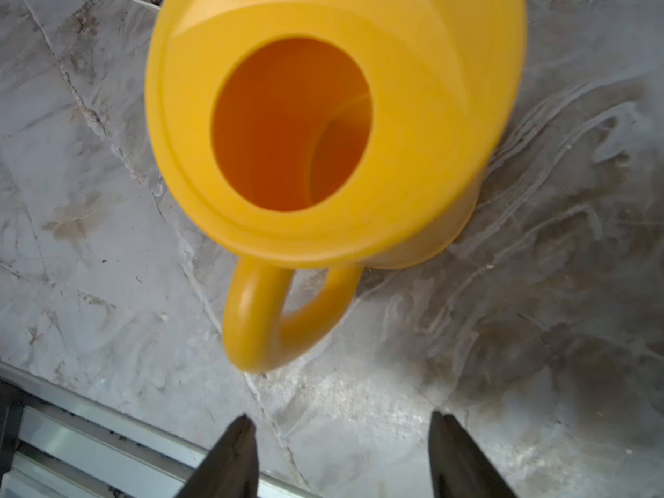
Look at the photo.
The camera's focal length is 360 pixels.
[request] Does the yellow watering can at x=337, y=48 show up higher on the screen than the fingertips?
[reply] Yes.
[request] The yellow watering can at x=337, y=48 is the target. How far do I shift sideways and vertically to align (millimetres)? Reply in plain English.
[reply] In the wrist camera view, aligning the jaws with the yellow watering can at x=337, y=48 takes a move of 3 mm left and 85 mm up.
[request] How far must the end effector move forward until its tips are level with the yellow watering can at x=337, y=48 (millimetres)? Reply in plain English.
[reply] Along the tool axis, the yellow watering can at x=337, y=48 sits beyond the tool tip by 29 mm.
